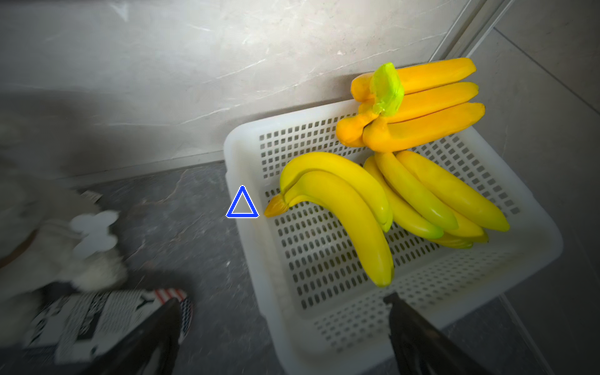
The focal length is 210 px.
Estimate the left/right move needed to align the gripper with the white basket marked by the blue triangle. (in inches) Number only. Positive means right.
-2.0
